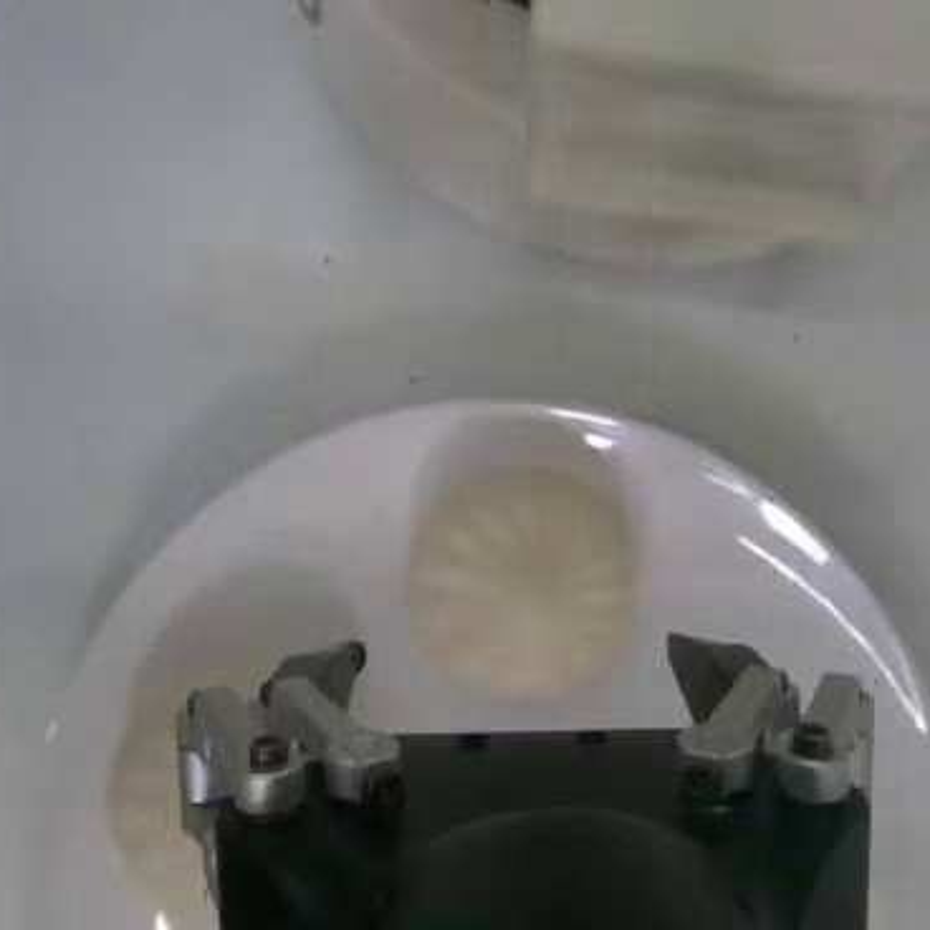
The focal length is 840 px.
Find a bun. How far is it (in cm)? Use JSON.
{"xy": [521, 579], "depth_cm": 30.4}
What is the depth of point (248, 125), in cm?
33.6
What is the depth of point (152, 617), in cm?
28.2
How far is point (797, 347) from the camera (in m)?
0.33
